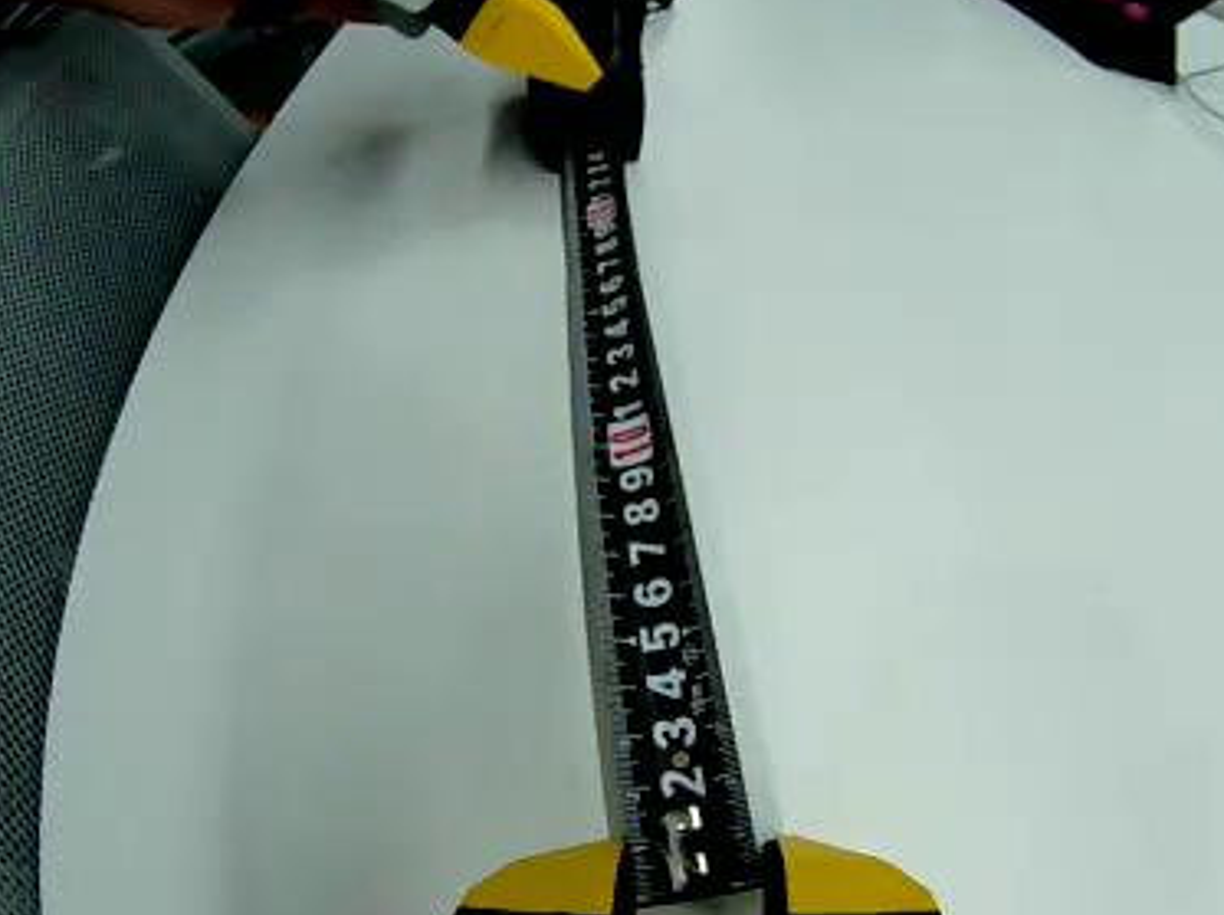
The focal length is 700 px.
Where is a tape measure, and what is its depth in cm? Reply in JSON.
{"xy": [667, 729], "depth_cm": 12.8}
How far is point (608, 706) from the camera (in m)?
0.140
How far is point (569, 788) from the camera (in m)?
0.132
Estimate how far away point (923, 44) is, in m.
0.302
